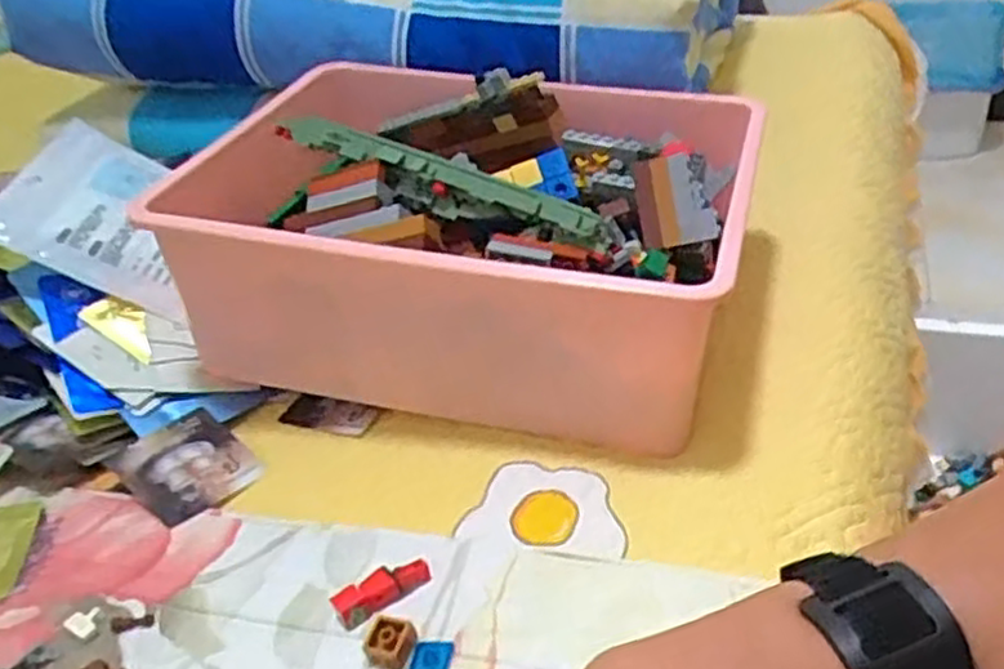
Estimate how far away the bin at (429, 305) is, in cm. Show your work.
Edges: (159, 182), (734, 285)
Actual span ≈ 35.0 cm
Span in pixels = √((734 - 159)² + (285 - 182)²) = 584 px
Focal length ≈ 890 px
Distance = focal length · actual span / span in pixels = 890 · 35.0 / 584 = 53.3 cm
